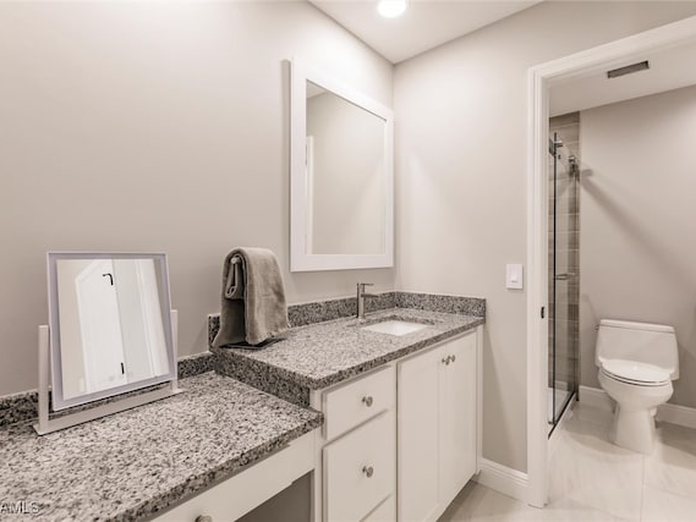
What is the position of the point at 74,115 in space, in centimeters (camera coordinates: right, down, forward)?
(-80, -42, 116)

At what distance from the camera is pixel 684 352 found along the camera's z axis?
2639mm

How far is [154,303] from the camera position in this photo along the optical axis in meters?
1.25

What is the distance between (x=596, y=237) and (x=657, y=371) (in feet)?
3.17

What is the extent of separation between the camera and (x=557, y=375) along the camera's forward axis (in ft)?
9.22

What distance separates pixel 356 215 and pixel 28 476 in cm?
163

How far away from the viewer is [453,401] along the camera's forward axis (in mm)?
1763

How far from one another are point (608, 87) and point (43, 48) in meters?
2.99

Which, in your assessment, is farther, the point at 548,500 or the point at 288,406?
the point at 548,500

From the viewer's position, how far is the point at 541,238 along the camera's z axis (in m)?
1.85

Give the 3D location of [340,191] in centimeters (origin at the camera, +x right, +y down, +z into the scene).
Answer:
(-4, -36, 203)

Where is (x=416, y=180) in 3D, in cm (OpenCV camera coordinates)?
(39, -46, 229)

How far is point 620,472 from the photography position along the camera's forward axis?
213 cm

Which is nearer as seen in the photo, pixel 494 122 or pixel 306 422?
pixel 306 422

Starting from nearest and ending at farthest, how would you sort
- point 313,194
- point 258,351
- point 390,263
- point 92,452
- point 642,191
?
point 92,452, point 258,351, point 313,194, point 390,263, point 642,191

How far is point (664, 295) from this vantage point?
8.81 feet

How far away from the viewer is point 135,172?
1.28 meters

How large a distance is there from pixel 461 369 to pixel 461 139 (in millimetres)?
1174

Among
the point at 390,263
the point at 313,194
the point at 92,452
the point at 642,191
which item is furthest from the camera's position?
the point at 642,191

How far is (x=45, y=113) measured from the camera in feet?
3.64

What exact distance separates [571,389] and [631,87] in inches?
84.8

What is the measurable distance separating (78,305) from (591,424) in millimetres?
3022

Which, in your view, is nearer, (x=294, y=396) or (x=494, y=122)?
(x=294, y=396)
